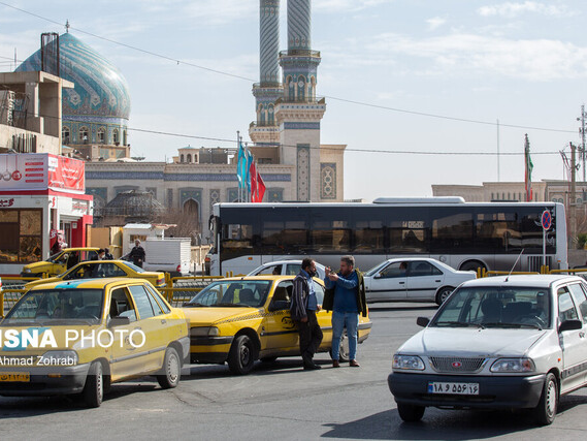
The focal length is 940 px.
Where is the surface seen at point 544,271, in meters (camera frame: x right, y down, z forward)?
(7.16, 1.44, 26.86)

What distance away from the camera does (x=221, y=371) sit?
12.6 m

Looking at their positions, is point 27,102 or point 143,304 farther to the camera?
point 27,102

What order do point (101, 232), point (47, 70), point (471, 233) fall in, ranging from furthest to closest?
point (47, 70) > point (101, 232) > point (471, 233)

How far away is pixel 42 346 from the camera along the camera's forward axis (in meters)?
9.25

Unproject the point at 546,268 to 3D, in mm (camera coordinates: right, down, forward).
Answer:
(7260, 1363, 27012)

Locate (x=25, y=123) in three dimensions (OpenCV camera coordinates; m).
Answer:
(-12.40, -4.48, 43.39)

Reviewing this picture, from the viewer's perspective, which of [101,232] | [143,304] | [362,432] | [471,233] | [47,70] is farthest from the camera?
[47,70]

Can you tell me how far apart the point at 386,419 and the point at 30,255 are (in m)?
27.9

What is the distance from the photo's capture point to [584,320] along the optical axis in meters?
9.59

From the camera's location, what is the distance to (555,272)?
2672 cm

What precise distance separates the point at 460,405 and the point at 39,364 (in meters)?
4.04

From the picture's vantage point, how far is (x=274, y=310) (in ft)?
41.0

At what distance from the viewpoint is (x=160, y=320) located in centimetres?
1068

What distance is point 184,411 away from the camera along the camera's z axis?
9.49 metres

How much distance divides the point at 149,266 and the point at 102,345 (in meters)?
33.3

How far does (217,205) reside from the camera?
30647 mm

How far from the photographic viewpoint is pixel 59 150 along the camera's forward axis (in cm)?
4571

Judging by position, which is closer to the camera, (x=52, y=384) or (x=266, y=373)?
(x=52, y=384)

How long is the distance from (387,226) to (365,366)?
1760 centimetres

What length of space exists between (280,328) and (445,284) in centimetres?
1148

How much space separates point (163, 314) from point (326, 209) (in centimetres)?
1982

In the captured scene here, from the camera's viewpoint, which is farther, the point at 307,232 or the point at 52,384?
the point at 307,232
